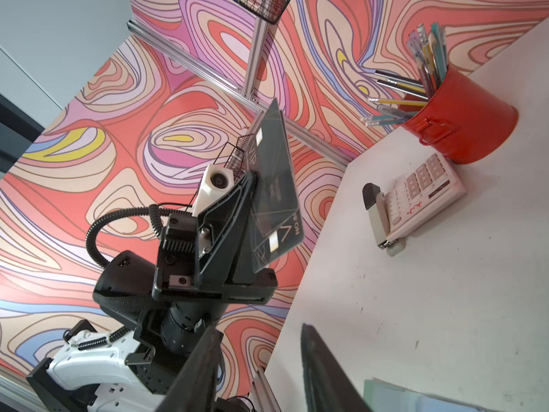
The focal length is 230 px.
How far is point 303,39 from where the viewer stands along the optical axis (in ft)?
2.035

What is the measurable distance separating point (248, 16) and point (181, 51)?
1.146 feet

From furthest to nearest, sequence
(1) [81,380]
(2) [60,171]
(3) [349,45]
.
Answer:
(2) [60,171] → (3) [349,45] → (1) [81,380]

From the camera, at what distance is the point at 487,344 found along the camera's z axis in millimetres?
239

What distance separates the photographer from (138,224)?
2.272ft

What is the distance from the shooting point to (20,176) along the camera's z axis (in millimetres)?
631

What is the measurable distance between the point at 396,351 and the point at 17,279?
91.3 centimetres

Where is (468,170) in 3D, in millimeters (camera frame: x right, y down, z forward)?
(286, -50, 365)

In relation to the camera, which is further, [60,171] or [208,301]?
[60,171]

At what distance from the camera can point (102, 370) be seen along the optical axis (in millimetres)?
280

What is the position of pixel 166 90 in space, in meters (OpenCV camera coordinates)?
(-0.398, -0.395, 0.811)

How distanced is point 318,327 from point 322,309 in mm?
37

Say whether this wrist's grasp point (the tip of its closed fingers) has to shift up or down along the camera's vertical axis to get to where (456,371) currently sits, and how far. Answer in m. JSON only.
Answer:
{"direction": "down", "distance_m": 0.107}

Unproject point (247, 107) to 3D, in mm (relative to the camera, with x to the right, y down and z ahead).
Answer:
(-109, -354, 875)

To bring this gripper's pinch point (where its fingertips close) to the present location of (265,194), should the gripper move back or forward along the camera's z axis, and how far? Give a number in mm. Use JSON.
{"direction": "forward", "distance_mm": 53}

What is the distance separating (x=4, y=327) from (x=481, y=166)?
3.580ft

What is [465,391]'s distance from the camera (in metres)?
0.236

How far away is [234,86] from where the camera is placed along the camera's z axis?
2.799ft

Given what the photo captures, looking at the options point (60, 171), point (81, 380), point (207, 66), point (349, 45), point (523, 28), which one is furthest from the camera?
point (207, 66)

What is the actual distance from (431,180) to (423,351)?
234 millimetres

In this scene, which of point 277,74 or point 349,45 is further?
point 277,74

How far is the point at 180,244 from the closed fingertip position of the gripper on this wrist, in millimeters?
126

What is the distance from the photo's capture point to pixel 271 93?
0.827 metres

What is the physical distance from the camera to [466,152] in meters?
0.357

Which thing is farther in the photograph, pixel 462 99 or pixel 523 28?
pixel 523 28

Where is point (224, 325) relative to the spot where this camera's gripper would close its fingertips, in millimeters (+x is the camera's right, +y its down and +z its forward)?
(-147, 294, 604)

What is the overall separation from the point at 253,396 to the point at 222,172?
2.120 ft
